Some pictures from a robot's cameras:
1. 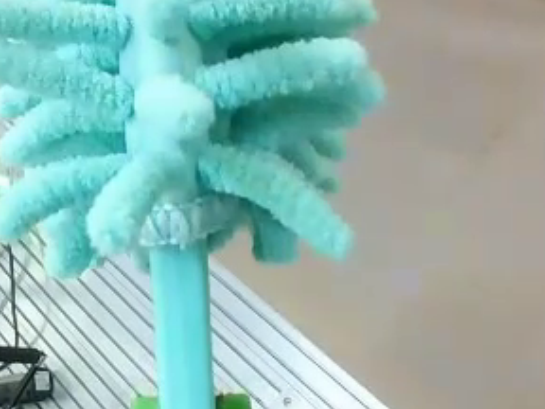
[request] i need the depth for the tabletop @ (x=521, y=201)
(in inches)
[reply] 25.3 inches.
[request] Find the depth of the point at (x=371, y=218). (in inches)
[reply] 27.9 inches.
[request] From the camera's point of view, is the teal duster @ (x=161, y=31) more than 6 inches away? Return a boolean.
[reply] False
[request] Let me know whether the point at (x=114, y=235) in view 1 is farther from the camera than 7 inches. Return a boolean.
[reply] False
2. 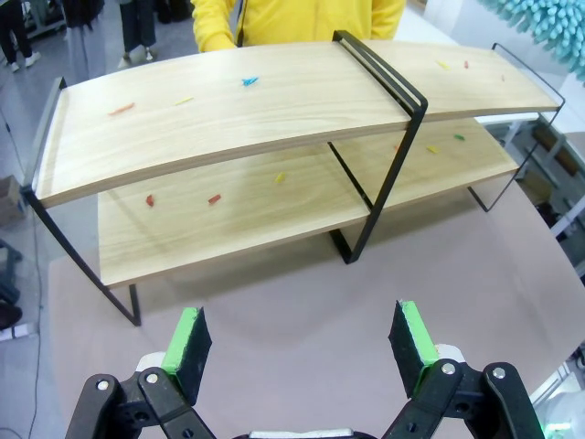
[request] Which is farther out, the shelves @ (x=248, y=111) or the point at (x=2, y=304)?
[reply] The point at (x=2, y=304).
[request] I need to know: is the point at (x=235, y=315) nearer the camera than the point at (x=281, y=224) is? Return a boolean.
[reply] False
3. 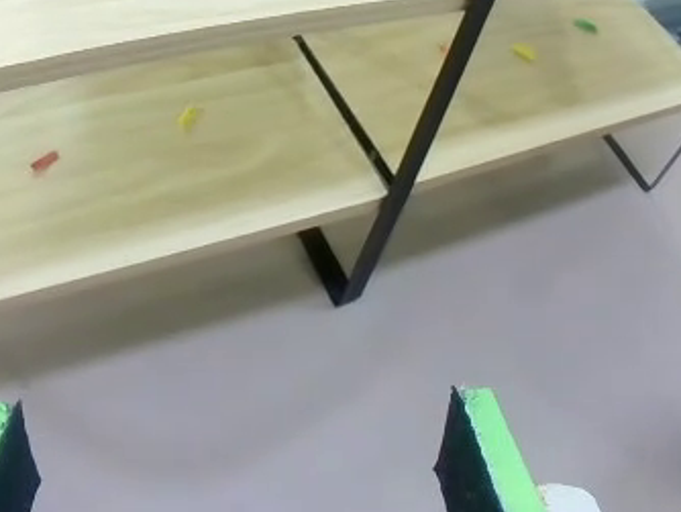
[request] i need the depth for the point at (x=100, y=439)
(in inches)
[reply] 20.4 inches.
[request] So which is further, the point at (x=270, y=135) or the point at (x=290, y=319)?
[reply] The point at (x=290, y=319).
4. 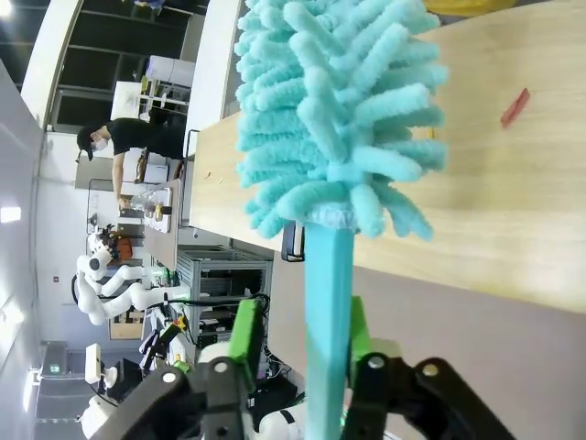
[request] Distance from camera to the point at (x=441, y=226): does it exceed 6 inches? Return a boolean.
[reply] True
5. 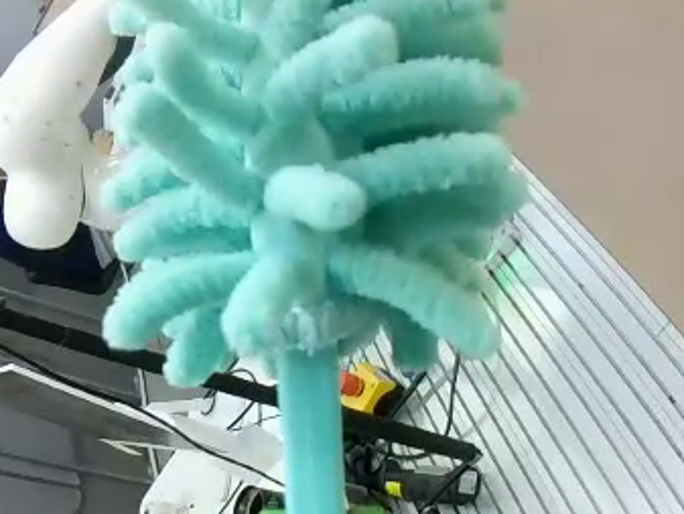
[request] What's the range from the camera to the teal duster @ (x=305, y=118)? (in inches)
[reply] 3.9 inches.
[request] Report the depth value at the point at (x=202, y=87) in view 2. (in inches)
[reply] 13.9 inches.
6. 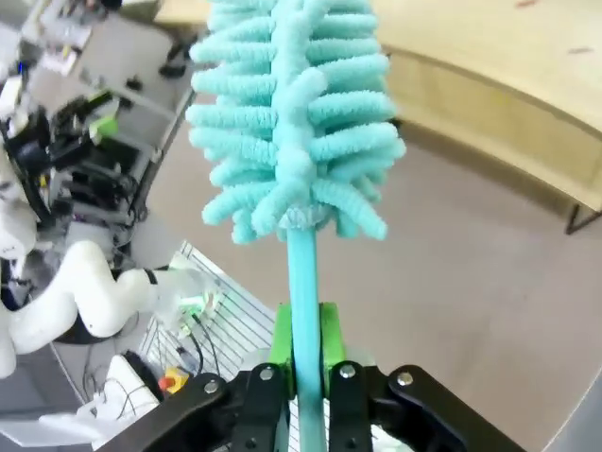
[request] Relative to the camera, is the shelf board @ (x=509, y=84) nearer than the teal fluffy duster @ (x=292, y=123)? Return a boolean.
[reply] False
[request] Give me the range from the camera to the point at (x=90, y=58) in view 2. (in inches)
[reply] 66.6 inches.
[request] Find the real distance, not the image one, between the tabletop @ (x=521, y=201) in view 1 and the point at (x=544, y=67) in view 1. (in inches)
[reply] 5.6 inches.
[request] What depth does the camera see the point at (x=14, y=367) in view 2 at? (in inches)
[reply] 39.0 inches.
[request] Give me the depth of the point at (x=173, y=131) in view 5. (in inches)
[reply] 3.9 inches.
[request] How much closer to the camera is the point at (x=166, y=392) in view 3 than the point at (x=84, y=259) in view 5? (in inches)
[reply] 94.9 inches.
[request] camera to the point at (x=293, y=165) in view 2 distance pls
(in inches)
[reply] 20.8 inches.
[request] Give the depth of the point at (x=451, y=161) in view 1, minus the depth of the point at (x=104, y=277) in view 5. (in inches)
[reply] -93.3 inches.
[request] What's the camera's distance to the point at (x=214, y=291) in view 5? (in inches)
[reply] 4.1 inches.
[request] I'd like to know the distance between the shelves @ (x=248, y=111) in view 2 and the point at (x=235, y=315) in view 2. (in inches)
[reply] 13.3 inches.
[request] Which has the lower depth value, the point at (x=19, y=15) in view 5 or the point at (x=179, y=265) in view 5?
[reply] The point at (x=179, y=265) in view 5.
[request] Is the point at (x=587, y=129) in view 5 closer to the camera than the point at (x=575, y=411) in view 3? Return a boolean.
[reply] False
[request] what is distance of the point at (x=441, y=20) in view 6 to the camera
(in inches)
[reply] 11.5 inches.
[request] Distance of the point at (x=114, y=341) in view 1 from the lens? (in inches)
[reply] 38.9 inches.
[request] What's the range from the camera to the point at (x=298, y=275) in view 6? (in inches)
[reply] 4.6 inches.
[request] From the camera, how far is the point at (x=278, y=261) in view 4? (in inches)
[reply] 39.2 inches.
